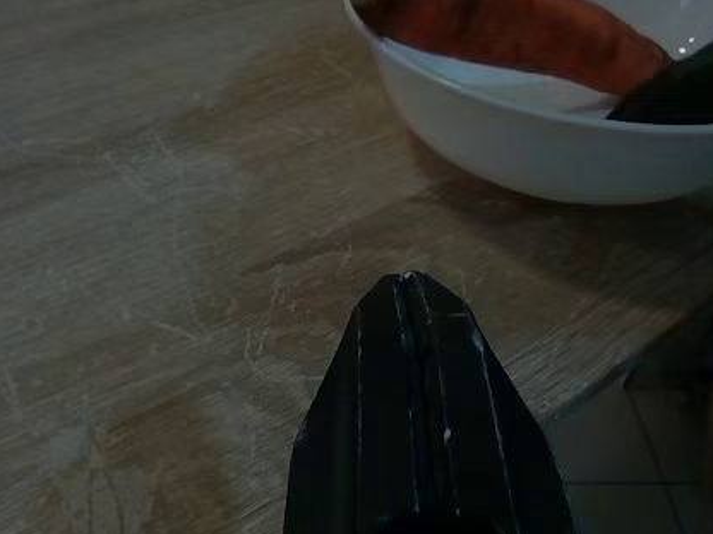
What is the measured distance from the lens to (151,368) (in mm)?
168

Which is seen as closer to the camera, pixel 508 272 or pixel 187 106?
pixel 508 272

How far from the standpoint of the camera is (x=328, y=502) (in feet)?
0.225

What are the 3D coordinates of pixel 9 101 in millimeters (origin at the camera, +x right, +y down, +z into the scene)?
(-131, -62, 250)

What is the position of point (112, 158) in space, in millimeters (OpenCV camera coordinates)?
(-83, -37, 226)

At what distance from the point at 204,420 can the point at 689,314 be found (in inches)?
5.20

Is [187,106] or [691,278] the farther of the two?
[187,106]

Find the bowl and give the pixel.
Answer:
[575, 132]

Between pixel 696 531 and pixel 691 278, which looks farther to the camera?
pixel 696 531

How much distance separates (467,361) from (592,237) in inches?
5.54

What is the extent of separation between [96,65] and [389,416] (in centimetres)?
24.5

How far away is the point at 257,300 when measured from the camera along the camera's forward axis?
7.28 inches

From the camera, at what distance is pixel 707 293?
194 mm

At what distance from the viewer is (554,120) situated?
162 millimetres

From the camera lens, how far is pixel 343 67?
277 mm

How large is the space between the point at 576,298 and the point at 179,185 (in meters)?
0.126

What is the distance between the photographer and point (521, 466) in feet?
0.231

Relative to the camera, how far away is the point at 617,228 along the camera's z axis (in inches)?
8.34
